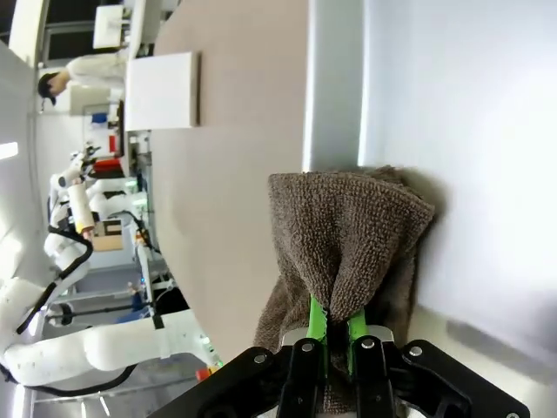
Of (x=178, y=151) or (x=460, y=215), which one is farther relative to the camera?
(x=178, y=151)

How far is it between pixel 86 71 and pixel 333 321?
2.45 m

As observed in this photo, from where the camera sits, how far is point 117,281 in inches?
200.25

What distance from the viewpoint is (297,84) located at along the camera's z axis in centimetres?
20.0

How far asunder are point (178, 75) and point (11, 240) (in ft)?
14.65

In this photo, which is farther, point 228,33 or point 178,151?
point 178,151

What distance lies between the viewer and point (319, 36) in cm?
14.2

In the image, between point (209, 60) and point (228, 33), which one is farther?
point (209, 60)

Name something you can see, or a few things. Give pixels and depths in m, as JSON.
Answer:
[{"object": "brown towel", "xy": [348, 226], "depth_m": 0.121}, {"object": "bench", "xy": [234, 174], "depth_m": 0.309}, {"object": "white stand", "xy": [161, 92], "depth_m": 0.392}]

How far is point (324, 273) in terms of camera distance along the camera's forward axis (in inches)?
4.84

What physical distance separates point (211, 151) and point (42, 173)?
5854mm

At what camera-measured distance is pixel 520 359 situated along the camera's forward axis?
8.8 cm

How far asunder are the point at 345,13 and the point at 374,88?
44mm

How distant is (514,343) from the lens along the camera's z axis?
0.09 meters

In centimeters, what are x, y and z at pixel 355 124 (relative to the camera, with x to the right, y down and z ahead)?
(4.2, -4.9, 15.7)

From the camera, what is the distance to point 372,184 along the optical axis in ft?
0.39

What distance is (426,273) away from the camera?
130 millimetres

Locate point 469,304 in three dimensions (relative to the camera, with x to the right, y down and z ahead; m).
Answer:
(0.081, 0.036, 0.111)
